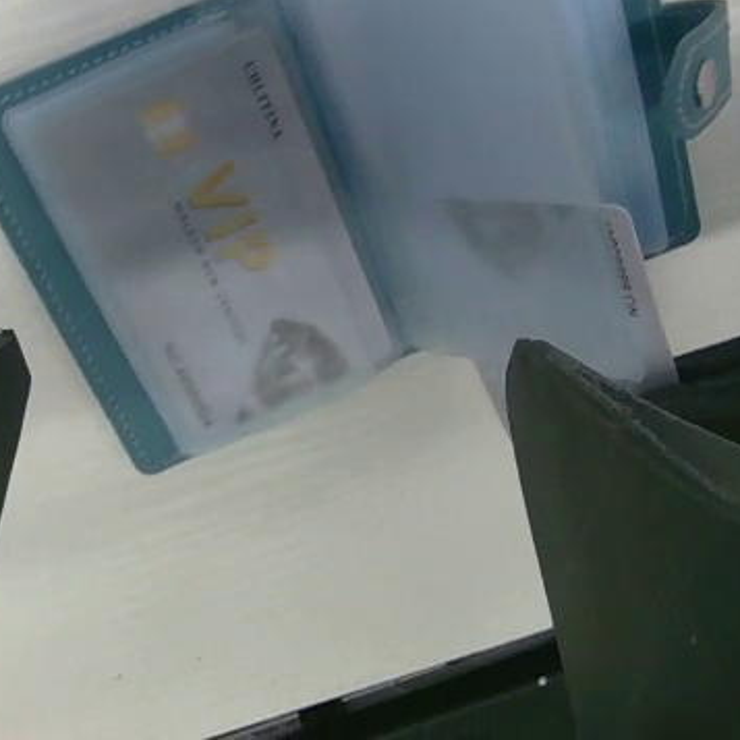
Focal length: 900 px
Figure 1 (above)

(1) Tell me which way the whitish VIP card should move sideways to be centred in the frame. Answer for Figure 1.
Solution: Right.
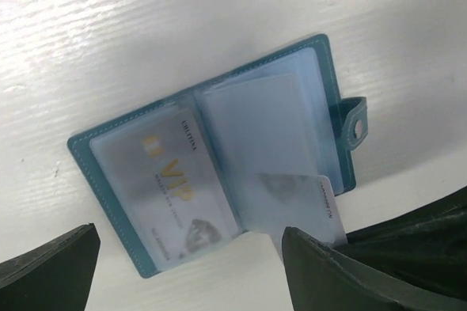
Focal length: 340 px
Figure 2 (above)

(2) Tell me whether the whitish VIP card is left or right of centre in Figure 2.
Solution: Left.
